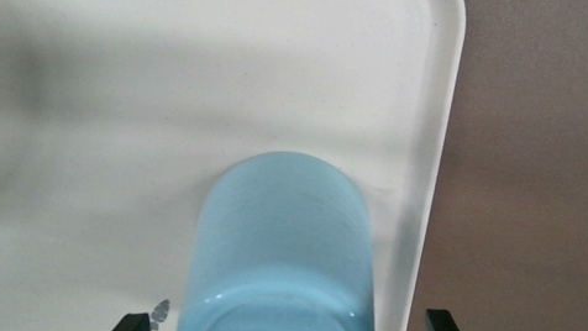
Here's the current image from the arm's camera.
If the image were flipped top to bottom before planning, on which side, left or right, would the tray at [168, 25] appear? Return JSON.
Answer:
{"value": "left"}
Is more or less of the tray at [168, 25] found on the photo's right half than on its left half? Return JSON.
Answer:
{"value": "less"}
